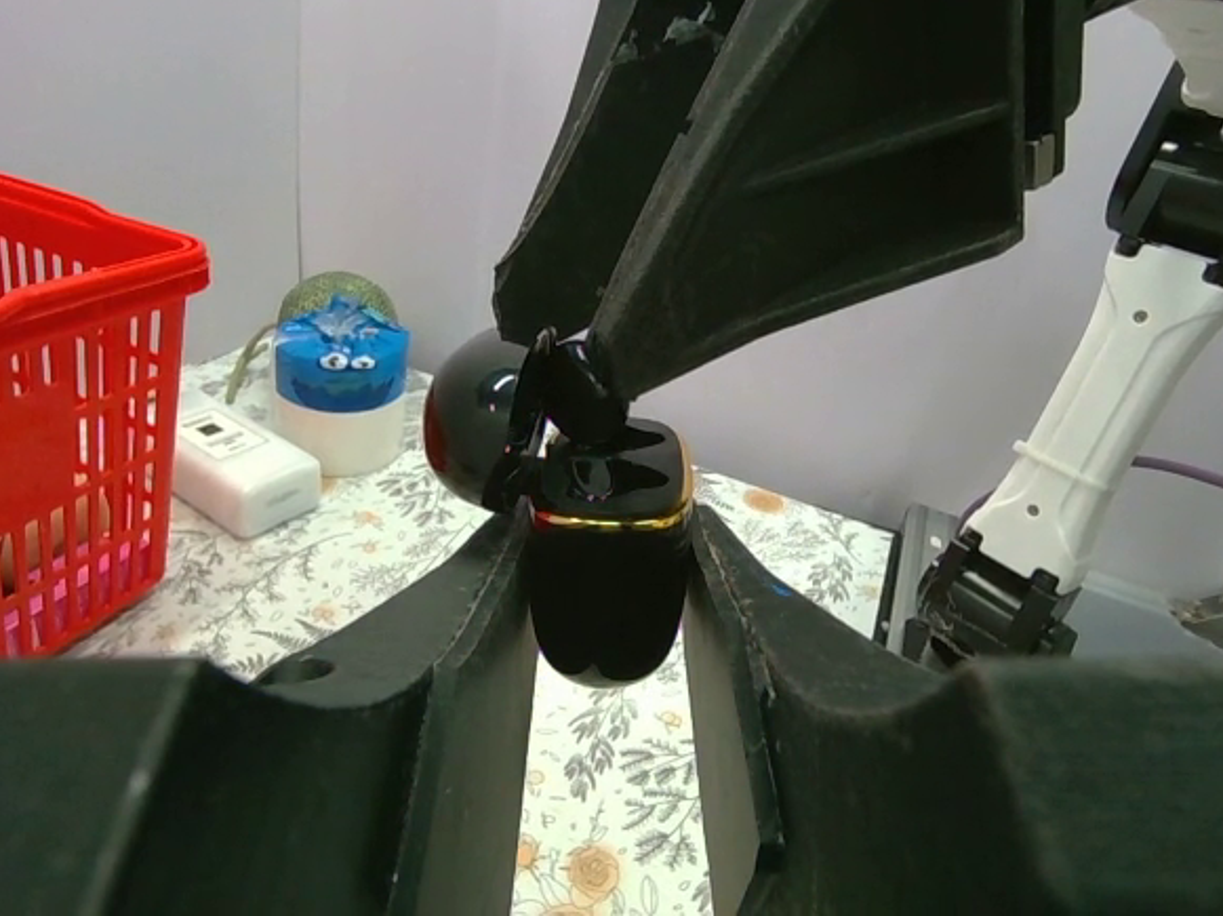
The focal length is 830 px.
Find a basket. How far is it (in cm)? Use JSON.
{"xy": [76, 289], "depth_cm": 39.4}
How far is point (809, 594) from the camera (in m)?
0.678
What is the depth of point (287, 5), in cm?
84.5
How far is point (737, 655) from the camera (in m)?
0.080
